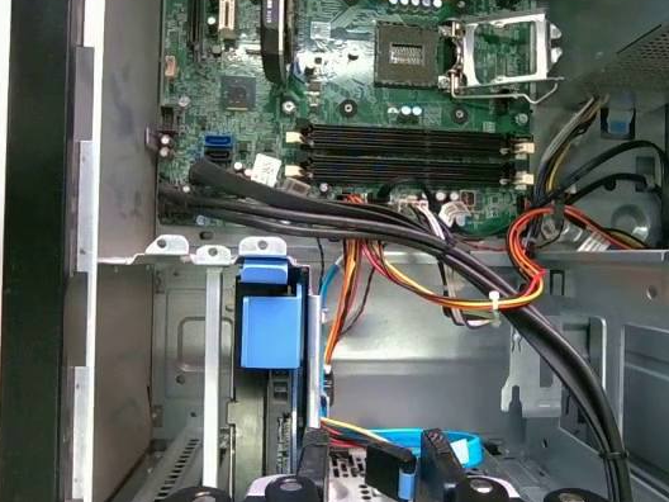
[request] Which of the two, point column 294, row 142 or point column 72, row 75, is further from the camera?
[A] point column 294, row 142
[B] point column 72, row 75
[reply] [A] point column 294, row 142
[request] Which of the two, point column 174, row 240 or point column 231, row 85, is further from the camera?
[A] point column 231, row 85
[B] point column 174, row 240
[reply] [A] point column 231, row 85
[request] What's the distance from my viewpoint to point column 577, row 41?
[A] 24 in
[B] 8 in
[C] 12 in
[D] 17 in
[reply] [C] 12 in
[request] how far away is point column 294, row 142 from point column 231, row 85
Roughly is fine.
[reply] 2 in
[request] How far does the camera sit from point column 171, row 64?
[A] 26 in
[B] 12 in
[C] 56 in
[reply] [B] 12 in
